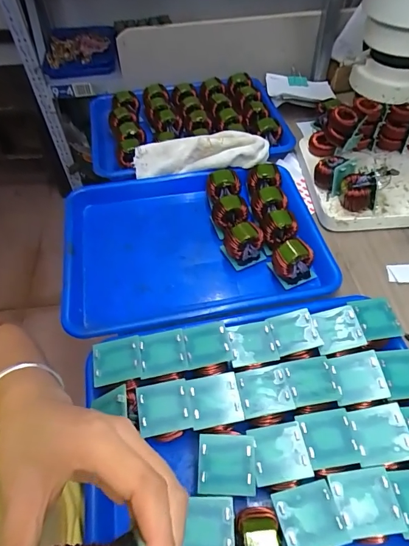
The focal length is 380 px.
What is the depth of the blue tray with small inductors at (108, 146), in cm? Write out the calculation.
Edges: (90, 140), (280, 113)
True size ≈ 33.0 cm
Size in the image = sqrt((280 - 90)^2 + (140 - 113)^2) = 192 px
Depth = focal length * true size / size in the image = 380 * 33.0 / 192 = 65.3 cm
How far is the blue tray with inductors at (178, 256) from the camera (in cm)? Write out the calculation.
Edges: (60, 304), (341, 272)
True size ≈ 36.9 cm
Size in the image = sqrt((341 - 60)^2 + (304 - 272)^2) = 283 px
Depth = focal length * true size / size in the image = 380 * 36.9 / 283 = 49.5 cm
